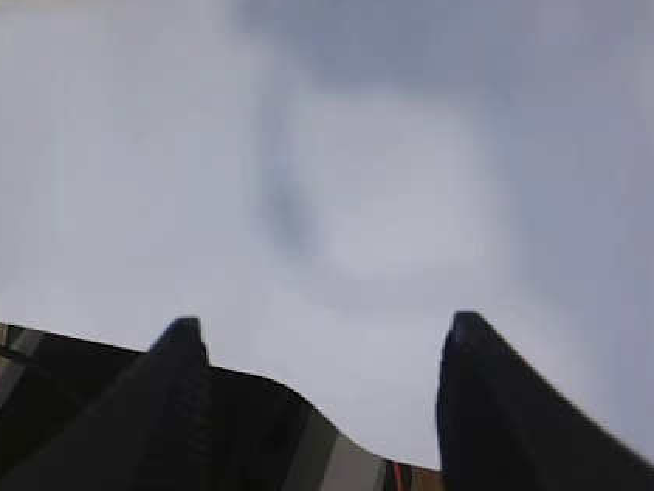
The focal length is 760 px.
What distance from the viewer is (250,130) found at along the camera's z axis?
1.070 feet

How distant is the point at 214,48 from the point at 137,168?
0.207 ft

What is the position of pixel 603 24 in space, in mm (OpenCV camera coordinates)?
(111, -89, 300)

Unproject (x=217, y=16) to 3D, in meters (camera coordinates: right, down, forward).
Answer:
(-0.047, -0.098, 0.319)

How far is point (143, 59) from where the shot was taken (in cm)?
32.6

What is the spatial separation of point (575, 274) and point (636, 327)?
0.107ft

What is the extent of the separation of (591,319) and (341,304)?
0.343ft

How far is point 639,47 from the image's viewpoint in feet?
0.98

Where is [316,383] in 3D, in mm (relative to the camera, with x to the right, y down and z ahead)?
(-4, 60, 342)

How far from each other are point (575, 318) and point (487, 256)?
0.145 feet

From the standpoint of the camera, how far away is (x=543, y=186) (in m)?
0.32

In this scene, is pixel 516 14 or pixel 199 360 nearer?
pixel 199 360

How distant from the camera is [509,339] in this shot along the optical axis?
0.33 meters

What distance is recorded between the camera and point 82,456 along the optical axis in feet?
0.27

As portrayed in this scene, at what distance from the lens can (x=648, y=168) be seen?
1.010 feet

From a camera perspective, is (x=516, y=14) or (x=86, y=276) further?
(x=86, y=276)

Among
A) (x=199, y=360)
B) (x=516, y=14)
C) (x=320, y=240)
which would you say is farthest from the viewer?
(x=320, y=240)

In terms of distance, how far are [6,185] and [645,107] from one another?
0.28m

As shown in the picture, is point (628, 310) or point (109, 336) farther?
point (109, 336)

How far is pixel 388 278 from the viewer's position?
1.083 ft

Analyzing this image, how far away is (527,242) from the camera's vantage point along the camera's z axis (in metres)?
0.32

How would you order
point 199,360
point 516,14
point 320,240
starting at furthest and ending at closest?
1. point 320,240
2. point 516,14
3. point 199,360

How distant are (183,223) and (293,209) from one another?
5.0 cm
